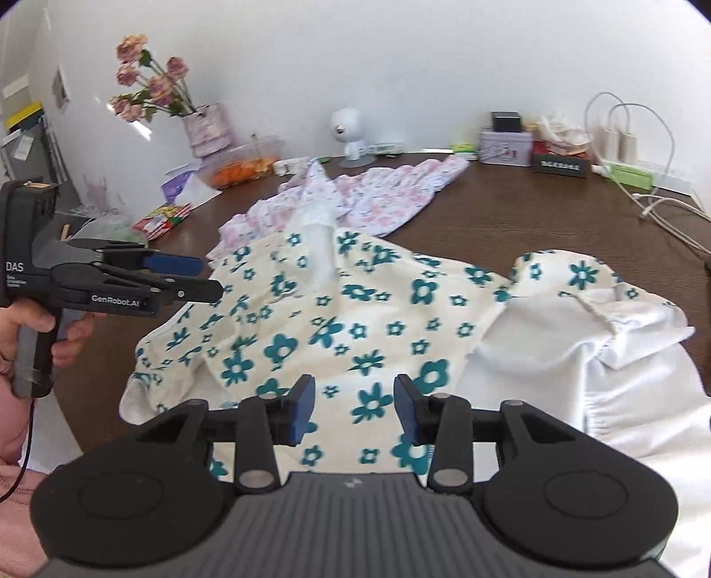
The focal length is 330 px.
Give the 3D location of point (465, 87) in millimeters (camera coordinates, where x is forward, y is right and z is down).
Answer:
(546, 225, -436)

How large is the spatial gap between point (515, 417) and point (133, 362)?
1.373 ft

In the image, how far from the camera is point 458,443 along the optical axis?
70mm

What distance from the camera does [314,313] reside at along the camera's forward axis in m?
0.324

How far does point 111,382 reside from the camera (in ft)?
1.059

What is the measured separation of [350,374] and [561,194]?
43.1 cm

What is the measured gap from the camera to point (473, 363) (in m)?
0.234

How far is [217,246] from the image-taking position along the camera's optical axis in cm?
49.6

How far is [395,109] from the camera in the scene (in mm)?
655

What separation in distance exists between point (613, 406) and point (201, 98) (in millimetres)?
1228

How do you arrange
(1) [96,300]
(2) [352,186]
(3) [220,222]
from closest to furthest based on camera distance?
1. (1) [96,300]
2. (2) [352,186]
3. (3) [220,222]

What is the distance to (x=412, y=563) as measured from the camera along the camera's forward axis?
0.035 meters

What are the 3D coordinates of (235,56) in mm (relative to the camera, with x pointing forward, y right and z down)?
(712, -342, -699)

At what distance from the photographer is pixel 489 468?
0.169 m

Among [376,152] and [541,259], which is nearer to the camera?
[541,259]

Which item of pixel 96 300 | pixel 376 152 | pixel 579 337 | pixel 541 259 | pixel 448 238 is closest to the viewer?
pixel 96 300

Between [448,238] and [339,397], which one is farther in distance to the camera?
[448,238]

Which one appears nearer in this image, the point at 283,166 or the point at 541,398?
the point at 541,398

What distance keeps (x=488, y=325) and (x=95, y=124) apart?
7.378 ft

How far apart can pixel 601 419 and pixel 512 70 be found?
624 millimetres

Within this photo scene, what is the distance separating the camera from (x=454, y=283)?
0.963 feet

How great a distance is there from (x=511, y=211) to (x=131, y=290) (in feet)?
1.459

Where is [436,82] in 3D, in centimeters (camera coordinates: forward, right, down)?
(56.8, 16.9, -45.7)
